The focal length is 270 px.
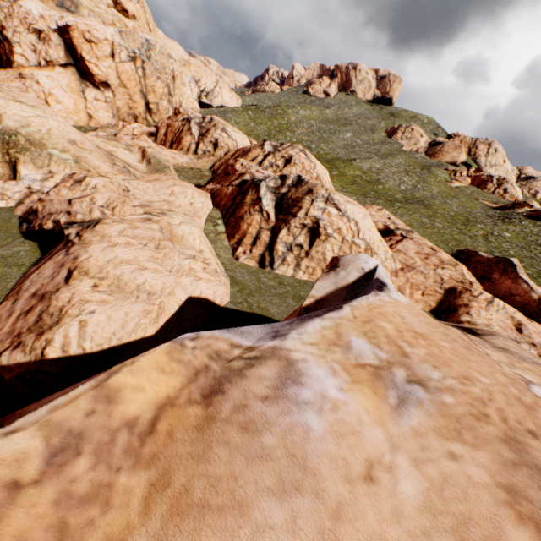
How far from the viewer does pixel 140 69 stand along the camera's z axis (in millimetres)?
50531

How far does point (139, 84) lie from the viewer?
5131 cm

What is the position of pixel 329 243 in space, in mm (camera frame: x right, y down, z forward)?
(4160, -1886, 19156)

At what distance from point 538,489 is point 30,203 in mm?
24324

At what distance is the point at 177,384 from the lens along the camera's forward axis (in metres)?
3.13

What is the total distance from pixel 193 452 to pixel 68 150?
25542 millimetres

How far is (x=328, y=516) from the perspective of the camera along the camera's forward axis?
252 centimetres

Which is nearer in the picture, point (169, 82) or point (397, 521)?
point (397, 521)

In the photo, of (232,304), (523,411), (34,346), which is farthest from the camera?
(232,304)

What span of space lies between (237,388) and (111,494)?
4.95ft

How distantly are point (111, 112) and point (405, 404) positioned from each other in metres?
62.1

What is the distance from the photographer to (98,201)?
47.8 ft

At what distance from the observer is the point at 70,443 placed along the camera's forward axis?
90.7 inches

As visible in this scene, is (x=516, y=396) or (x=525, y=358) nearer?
(x=516, y=396)

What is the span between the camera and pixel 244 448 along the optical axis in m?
2.82

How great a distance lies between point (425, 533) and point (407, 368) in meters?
2.05

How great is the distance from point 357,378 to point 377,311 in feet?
7.27

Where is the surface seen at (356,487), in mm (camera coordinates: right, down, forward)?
(865, 2187, 2729)

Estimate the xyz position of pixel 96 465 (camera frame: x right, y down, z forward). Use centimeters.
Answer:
(-152, 170, 236)

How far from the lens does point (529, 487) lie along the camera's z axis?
3.10 metres

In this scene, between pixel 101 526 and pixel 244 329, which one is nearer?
pixel 101 526

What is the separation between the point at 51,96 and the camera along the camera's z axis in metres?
42.4

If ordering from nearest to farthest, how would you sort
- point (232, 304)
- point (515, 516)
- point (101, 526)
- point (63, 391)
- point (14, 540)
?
point (14, 540) → point (101, 526) → point (63, 391) → point (515, 516) → point (232, 304)
